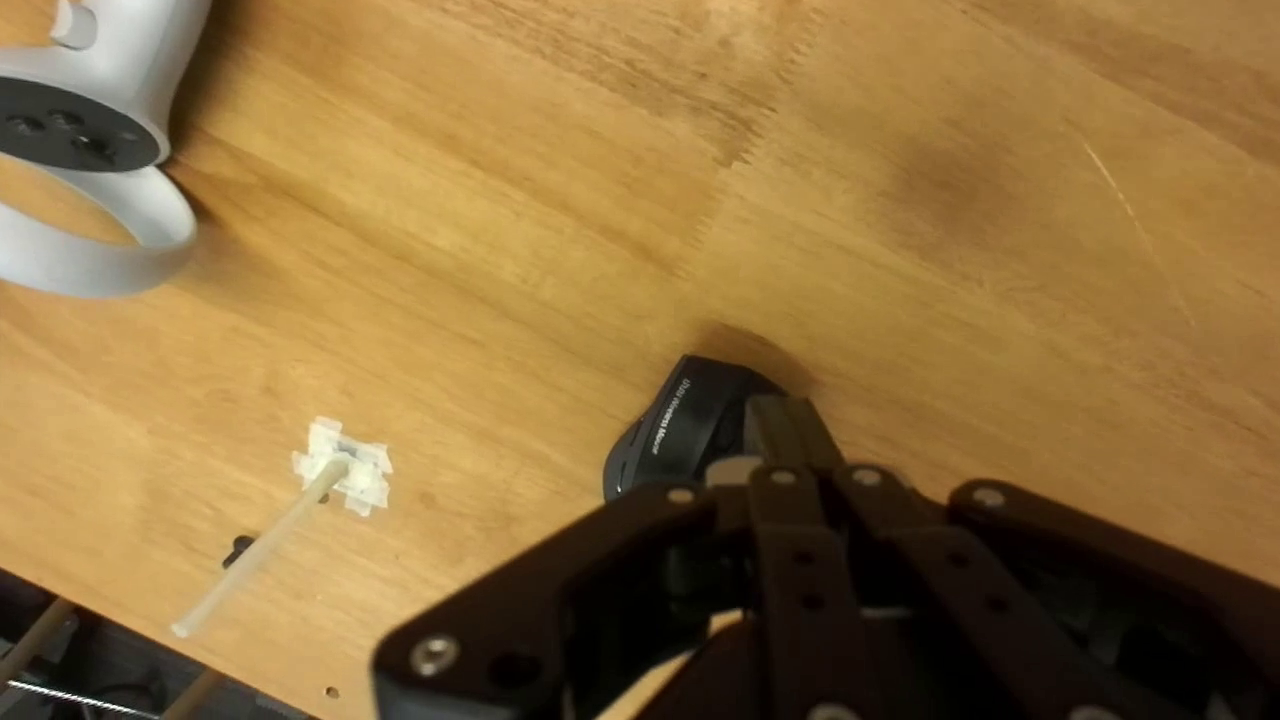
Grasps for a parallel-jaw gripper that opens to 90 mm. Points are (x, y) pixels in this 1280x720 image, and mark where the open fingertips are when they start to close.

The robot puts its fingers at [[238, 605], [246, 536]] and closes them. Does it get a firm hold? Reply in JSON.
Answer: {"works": true}

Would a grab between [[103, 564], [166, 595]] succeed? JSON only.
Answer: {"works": false, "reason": "misses"}

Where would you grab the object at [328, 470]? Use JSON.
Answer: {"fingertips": [[209, 548], [276, 578]]}

